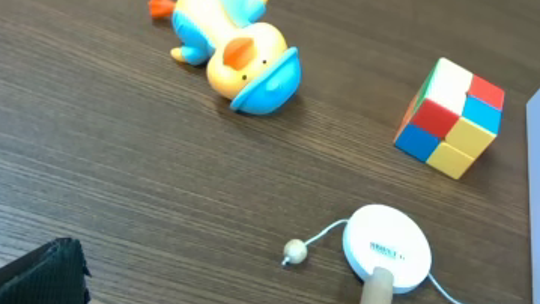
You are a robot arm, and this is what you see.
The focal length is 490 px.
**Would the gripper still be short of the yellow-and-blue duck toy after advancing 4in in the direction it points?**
yes

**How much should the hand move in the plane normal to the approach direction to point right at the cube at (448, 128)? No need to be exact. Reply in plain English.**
It's 3in to the right and 3in down in the gripper's frame.

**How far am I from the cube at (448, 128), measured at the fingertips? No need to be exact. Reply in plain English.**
Distance is 9in.

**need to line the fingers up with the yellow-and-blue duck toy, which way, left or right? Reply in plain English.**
That's left.

